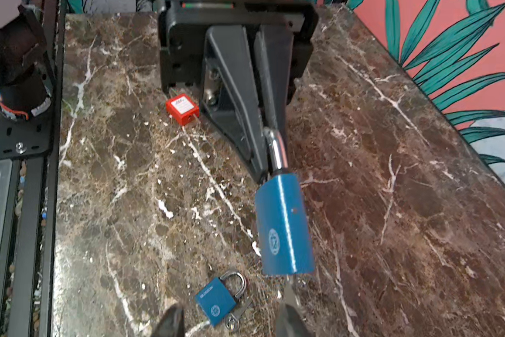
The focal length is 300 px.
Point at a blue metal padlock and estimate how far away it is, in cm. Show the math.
Location: (214, 298)
Endpoints: (210, 282), (233, 307)
Apparent span = √((233 - 210)² + (307 - 282)²) = 34 px
Physical span ≈ 3.7 cm
Depth = focal length × physical span / apparent span = 300 × 3.7 / 34 = 32.6 cm
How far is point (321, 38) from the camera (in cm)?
70.4
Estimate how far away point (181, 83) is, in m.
0.218
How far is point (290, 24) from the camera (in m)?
0.194
